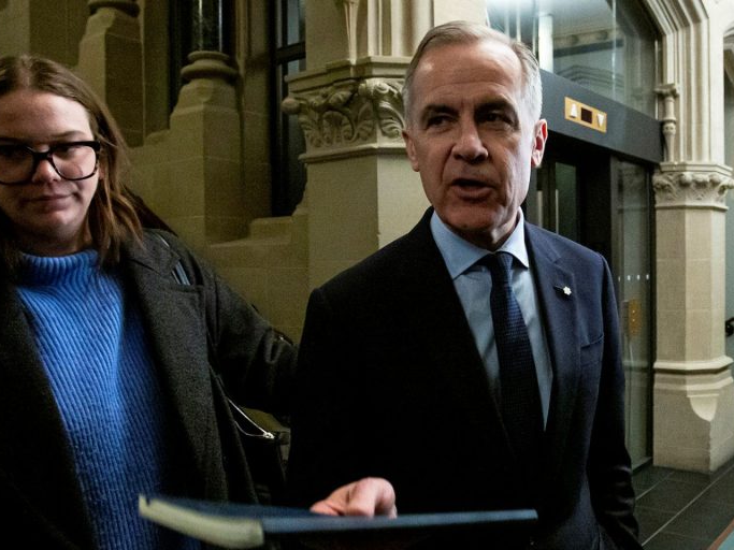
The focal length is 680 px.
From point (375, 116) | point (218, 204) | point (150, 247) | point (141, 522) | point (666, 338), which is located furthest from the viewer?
point (666, 338)

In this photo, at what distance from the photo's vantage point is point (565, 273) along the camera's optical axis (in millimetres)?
1232

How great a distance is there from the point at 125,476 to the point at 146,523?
0.30ft

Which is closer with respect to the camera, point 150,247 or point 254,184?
point 150,247

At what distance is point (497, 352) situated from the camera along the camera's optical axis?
110cm

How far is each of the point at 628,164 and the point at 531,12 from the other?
1.81 meters

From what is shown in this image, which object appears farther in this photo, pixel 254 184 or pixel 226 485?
pixel 254 184

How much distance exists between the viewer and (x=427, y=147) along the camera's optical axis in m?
1.07

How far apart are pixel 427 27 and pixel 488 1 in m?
0.86

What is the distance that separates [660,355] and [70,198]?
5.42 metres

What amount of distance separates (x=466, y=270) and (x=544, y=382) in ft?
0.72

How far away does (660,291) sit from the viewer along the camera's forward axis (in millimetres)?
5616

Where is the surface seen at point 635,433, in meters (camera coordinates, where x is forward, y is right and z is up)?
(5.26, 1.98, -1.18)

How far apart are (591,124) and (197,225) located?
237cm

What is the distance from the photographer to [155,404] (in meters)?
1.09

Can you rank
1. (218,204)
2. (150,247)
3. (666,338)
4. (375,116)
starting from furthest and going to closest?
(666,338), (218,204), (375,116), (150,247)

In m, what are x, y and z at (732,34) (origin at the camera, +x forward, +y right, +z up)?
(7.01, 3.55, 2.35)

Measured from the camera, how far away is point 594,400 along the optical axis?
3.94 feet

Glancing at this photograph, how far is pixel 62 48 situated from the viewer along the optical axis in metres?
4.89

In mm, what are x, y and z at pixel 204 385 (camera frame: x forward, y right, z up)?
(1141, -280, -190)

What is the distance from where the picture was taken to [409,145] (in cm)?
114

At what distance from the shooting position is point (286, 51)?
4.27 metres

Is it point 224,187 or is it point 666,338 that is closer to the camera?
point 224,187
